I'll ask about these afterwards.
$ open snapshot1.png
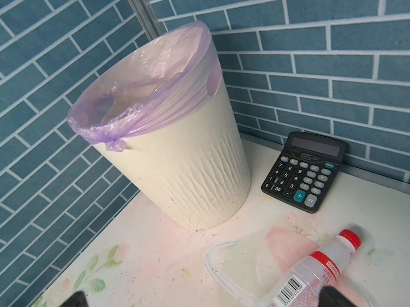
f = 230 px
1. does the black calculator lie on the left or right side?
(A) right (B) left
A
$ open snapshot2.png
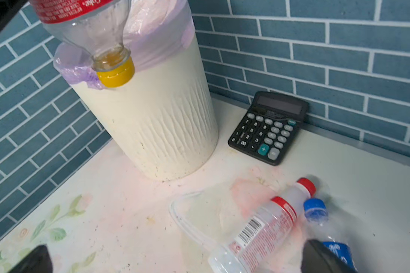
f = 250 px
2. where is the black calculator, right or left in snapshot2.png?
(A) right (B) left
A
